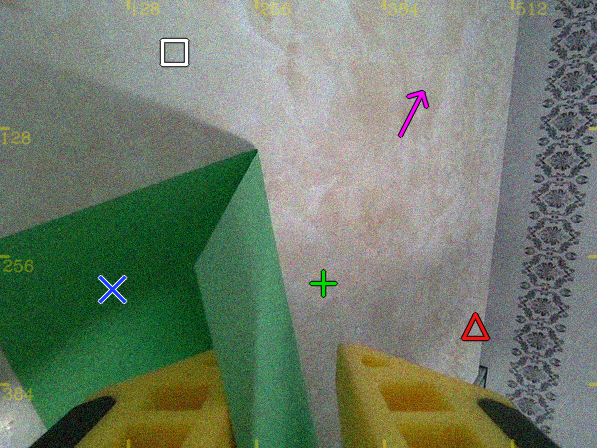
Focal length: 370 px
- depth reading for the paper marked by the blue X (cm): 11
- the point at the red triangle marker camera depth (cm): 53
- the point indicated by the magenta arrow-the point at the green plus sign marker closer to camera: point at the green plus sign marker
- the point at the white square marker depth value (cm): 11
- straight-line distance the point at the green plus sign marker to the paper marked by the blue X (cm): 11
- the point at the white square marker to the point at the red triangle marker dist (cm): 55
